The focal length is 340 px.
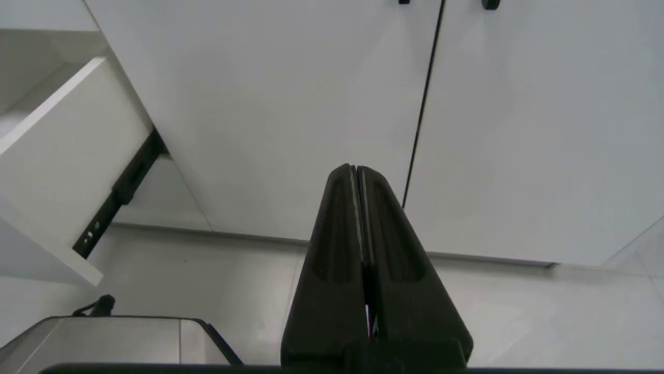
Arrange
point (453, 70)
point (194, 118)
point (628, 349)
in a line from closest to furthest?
point (453, 70) → point (194, 118) → point (628, 349)

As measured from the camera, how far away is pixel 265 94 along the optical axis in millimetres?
445

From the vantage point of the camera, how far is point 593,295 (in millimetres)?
698

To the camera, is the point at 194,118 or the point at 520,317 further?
the point at 520,317

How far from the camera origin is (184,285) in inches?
29.61

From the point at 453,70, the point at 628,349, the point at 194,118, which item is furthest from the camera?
the point at 628,349

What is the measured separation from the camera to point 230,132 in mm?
507

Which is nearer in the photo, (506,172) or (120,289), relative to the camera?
(506,172)

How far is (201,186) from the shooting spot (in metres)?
0.626

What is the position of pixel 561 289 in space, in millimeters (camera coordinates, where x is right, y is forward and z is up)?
(490, 709, -218)

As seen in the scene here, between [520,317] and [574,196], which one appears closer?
[574,196]

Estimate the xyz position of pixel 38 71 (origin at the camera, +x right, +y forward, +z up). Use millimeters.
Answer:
(-554, 637, 219)

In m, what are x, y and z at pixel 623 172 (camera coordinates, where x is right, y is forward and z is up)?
(0.409, 0.468, 0.019)

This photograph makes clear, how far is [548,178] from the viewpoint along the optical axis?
500mm

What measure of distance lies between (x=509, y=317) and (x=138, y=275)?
2.657ft

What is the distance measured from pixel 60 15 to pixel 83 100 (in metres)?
0.097

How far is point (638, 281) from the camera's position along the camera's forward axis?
710 millimetres

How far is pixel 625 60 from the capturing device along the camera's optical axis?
354mm

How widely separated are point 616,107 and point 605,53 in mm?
81

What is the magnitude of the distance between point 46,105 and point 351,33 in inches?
13.78

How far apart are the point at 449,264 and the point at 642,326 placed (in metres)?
0.372

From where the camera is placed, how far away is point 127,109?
1.579 feet

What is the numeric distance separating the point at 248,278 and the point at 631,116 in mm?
713
